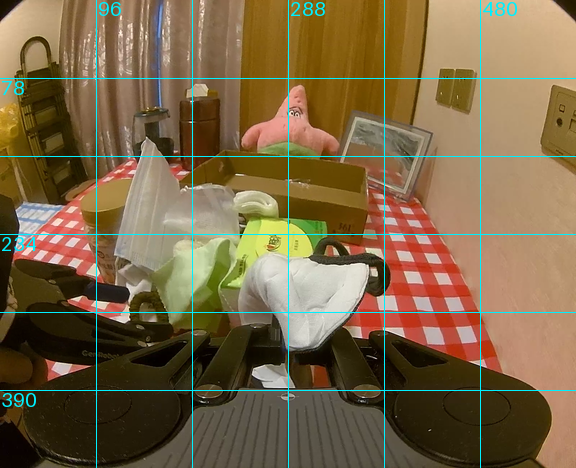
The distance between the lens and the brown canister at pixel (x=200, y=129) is 61.4 cm.
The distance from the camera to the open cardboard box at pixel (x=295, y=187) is 59.4 cm.
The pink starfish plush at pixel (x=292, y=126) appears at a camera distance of 59.9 cm.
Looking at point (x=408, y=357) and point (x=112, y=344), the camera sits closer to point (x=408, y=357).
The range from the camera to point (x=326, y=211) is 41.4 cm.
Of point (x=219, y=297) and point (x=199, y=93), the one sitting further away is point (x=199, y=93).
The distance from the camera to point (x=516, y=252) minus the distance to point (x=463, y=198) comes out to -14.9 cm.
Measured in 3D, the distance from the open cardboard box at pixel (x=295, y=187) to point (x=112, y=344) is 52.3 cm.
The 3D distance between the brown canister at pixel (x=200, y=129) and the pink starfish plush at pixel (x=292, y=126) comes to 23.4 cm.
